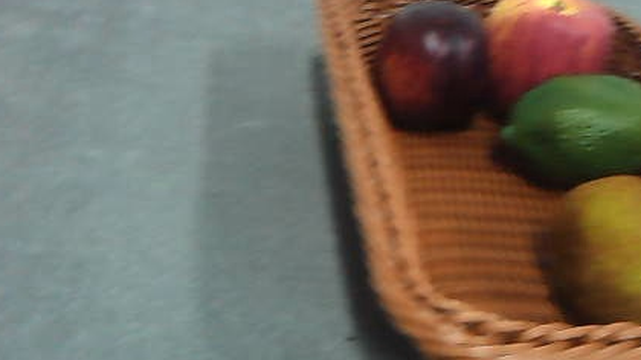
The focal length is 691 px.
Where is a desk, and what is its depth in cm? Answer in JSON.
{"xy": [88, 290], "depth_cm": 26.3}
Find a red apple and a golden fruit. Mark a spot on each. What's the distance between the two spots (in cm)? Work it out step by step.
Red apple: pixel (548, 40), depth ≈ 35.7 cm
Golden fruit: pixel (637, 249), depth ≈ 25.6 cm
Difference across the image ≈ 11.2 cm
Depth difference = 35.7 - 25.6 = 10.1 cm
Distance = √(difference across the image² + depth difference²) = √(11.2² + 10.1²) = 15.1 cm
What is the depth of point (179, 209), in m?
0.309
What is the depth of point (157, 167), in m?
0.331
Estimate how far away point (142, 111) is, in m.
0.365
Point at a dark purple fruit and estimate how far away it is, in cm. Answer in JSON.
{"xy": [430, 61], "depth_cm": 34.7}
